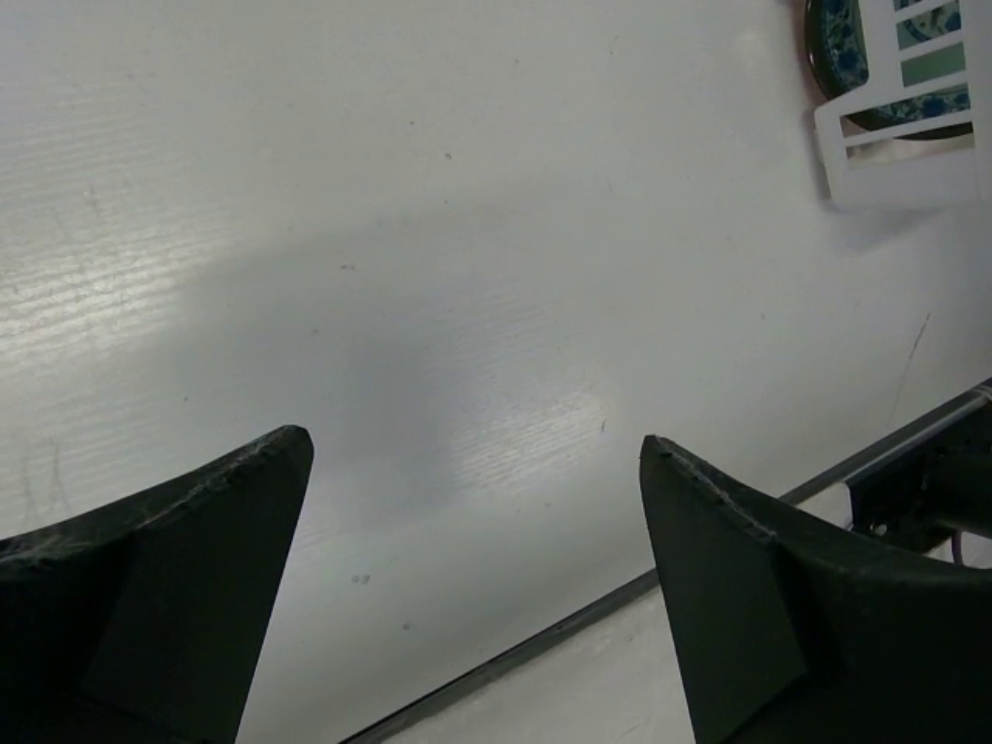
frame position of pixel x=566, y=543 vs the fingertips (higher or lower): Lower.
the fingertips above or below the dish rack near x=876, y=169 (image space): Below.
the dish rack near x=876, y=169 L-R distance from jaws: 9.5 inches right.
